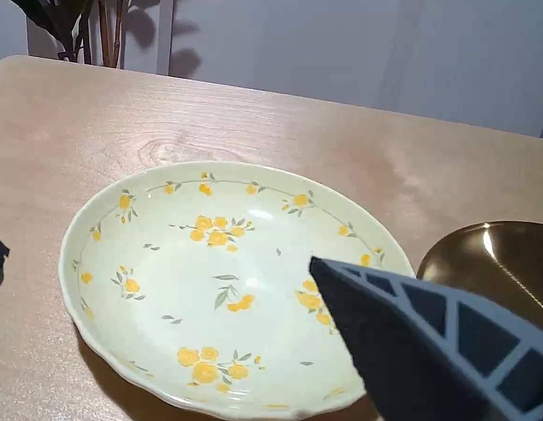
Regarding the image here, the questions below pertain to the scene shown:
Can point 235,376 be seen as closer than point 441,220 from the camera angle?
Yes

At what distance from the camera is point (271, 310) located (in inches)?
9.96

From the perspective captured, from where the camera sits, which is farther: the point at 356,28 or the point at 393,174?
the point at 356,28

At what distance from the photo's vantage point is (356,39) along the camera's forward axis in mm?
1606

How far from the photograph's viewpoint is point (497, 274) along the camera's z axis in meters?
0.314

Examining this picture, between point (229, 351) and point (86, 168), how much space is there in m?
0.197

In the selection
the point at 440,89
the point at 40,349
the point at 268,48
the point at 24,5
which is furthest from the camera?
the point at 268,48

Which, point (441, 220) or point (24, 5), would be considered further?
point (24, 5)

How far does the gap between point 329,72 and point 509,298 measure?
58.66 inches

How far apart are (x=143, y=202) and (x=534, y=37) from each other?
1.515 metres

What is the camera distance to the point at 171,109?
17.88 inches

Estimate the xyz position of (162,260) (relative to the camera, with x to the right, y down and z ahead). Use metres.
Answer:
(-0.061, 0.031, 0.268)

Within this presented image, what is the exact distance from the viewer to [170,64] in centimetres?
168.0

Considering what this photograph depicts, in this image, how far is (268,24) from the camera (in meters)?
1.587

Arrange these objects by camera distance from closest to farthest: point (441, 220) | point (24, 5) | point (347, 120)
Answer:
point (441, 220), point (347, 120), point (24, 5)

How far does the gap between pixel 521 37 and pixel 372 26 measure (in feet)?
1.521

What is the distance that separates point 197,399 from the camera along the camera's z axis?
18.9 cm

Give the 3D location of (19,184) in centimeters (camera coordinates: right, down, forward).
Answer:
(-18.3, -1.5, 31.0)

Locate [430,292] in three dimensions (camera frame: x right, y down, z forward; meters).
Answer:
(0.030, 0.016, 0.094)

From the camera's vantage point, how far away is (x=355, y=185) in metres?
0.386

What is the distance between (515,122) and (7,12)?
74.98 inches

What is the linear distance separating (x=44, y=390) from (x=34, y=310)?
0.160ft

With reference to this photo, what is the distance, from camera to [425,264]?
0.307 metres
